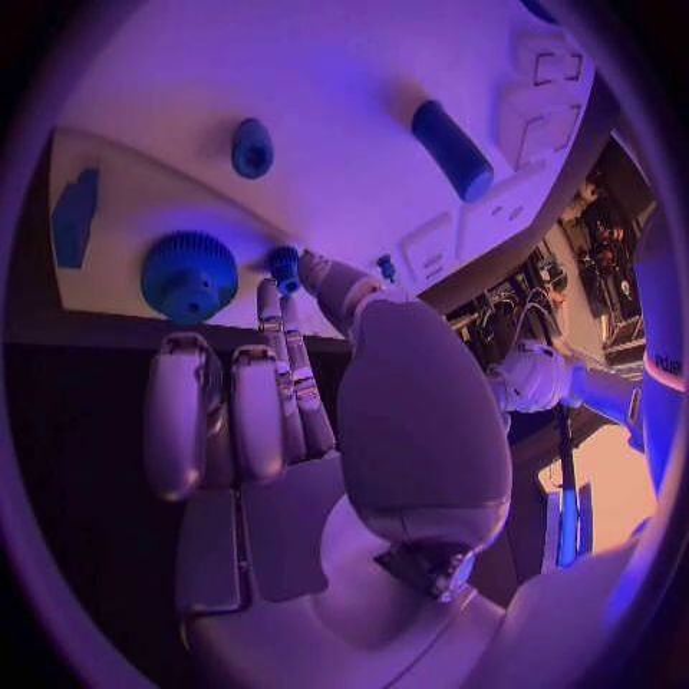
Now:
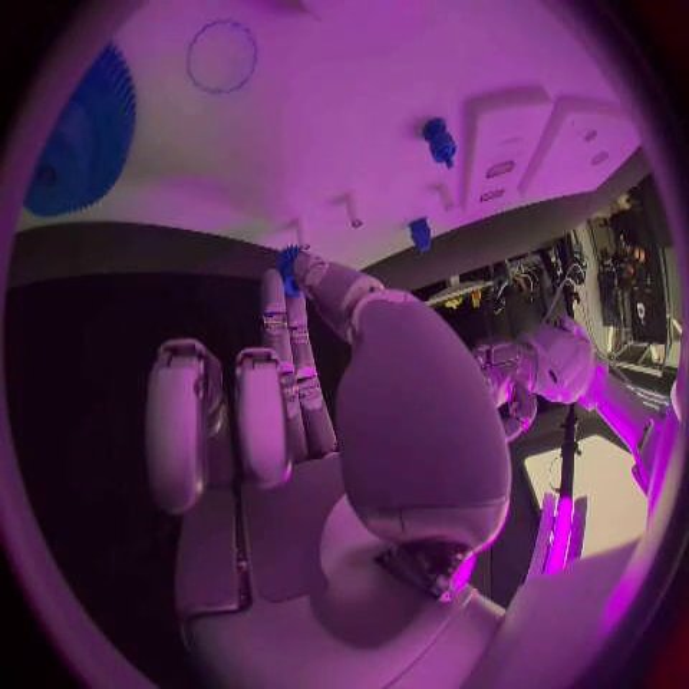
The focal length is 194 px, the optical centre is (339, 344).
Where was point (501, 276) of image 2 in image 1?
[484, 306]
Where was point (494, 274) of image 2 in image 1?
[479, 306]
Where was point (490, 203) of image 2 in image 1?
[435, 276]
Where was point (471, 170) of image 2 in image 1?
[412, 268]
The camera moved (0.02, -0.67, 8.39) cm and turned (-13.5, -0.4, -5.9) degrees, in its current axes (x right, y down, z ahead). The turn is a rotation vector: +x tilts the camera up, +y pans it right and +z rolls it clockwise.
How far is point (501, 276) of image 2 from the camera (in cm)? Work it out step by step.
Same point in image 1: (484, 306)
Lens distortion: too large to triangulate
Depth by eye ≈ 98.8 cm
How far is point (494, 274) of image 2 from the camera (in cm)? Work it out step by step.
Same point in image 1: (479, 306)
Lens distortion: too large to triangulate
Depth by eye ≈ 110.1 cm
